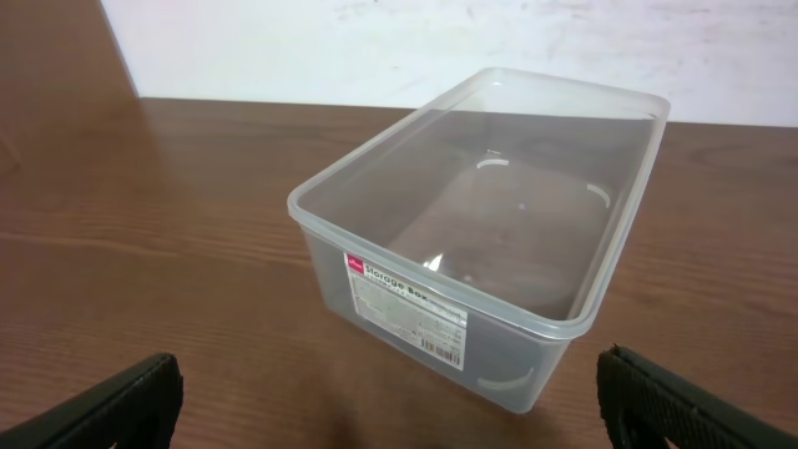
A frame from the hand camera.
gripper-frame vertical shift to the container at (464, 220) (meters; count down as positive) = 0.097
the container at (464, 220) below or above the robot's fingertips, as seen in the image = above
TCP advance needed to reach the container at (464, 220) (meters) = 0.287
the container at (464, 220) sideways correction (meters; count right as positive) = 0.060
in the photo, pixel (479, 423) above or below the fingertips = below
